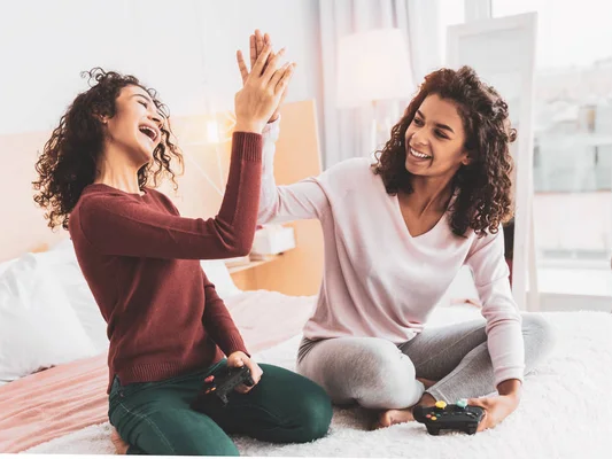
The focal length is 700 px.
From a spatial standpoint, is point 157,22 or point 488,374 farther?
point 157,22

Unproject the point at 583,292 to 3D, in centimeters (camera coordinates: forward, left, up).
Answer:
(251, -100, -22)

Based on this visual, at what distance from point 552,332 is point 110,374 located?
826 millimetres

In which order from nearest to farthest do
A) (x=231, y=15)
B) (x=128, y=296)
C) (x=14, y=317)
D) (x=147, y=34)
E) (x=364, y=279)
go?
1. (x=128, y=296)
2. (x=364, y=279)
3. (x=14, y=317)
4. (x=147, y=34)
5. (x=231, y=15)

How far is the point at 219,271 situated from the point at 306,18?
1.27 m

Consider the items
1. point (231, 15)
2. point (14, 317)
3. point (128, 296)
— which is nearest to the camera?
point (128, 296)

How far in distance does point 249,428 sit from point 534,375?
559mm

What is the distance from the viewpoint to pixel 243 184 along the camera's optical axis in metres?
0.99

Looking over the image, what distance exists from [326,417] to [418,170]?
0.47m

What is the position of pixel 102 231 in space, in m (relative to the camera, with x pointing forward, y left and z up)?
(1.02, 0.30, 0.00)

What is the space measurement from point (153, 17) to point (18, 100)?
0.55 metres

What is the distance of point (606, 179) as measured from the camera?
2.76 meters

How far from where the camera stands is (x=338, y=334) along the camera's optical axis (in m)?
1.26

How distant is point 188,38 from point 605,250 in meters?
1.80

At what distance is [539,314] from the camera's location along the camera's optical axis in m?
1.50

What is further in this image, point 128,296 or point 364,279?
point 364,279

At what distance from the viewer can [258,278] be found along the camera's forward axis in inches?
113

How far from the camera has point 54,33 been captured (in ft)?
6.19

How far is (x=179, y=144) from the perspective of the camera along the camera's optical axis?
2362 millimetres

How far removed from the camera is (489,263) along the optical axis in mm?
1335

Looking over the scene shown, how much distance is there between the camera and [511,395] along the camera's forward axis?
1.18 meters

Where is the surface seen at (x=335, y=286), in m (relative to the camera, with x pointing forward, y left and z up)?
(1.30, -0.06, -0.11)

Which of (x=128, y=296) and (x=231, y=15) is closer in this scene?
(x=128, y=296)
